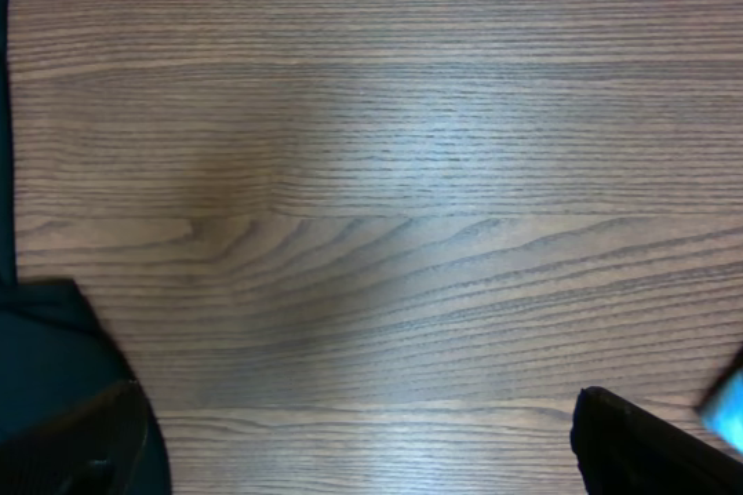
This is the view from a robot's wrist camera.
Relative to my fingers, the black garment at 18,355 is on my left.
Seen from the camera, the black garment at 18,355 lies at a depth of 26 cm.
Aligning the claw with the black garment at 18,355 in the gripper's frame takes 20 cm left and 10 cm down.
